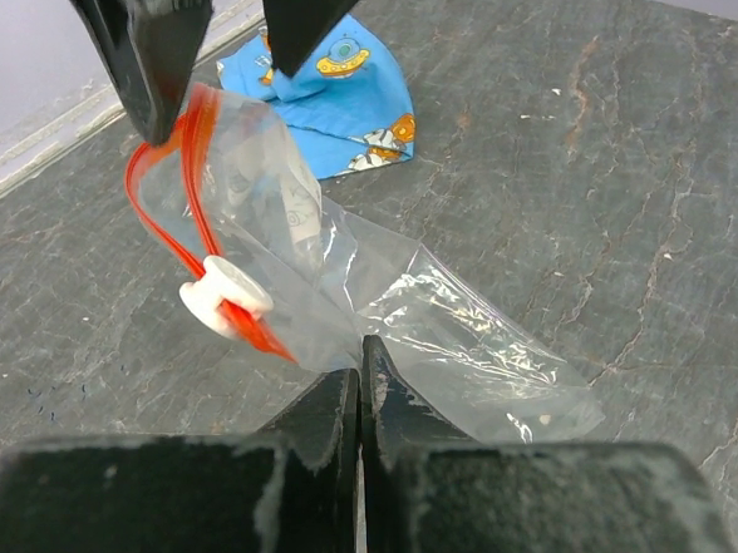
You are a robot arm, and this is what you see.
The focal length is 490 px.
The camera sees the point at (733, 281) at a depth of 13.1 inches.
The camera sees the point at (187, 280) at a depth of 16.2 inches.
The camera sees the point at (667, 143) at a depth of 16.2 inches.
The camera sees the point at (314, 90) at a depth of 20.1 inches.
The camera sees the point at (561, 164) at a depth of 16.4 inches.
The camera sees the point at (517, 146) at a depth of 17.2 inches.
